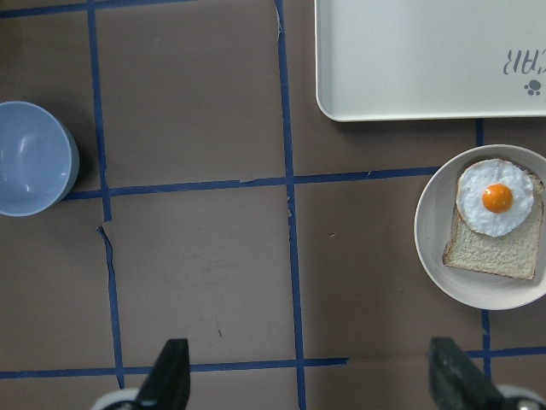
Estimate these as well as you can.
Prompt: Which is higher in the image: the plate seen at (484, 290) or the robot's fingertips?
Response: The plate seen at (484, 290).

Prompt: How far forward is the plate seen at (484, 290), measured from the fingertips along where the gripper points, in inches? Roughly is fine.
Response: 13in.

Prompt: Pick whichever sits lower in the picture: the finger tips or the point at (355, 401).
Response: The point at (355, 401).

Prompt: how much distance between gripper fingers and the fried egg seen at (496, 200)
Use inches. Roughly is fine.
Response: 16in.

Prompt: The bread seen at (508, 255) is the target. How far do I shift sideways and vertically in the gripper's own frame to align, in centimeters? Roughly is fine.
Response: 27cm to the right, 4cm down.

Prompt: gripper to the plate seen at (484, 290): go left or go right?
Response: Right.

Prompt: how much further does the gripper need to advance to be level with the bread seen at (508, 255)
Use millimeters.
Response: 320mm.

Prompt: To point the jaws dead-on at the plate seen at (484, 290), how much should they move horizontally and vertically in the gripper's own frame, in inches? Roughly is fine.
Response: 10in to the right, 3in down.

